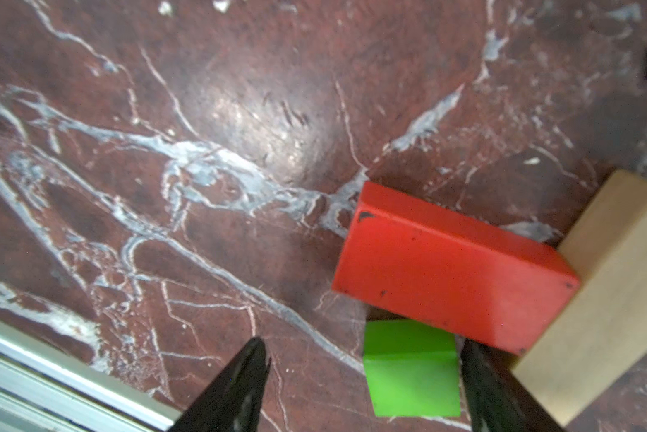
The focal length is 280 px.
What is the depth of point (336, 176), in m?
0.084
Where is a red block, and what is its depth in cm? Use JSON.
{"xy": [448, 265], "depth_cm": 7.5}
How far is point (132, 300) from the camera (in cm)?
11.4
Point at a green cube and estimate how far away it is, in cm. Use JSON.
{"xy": [410, 369], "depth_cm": 9.2}
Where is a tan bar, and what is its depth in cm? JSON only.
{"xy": [642, 283], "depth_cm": 7.1}
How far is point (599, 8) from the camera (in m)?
0.062
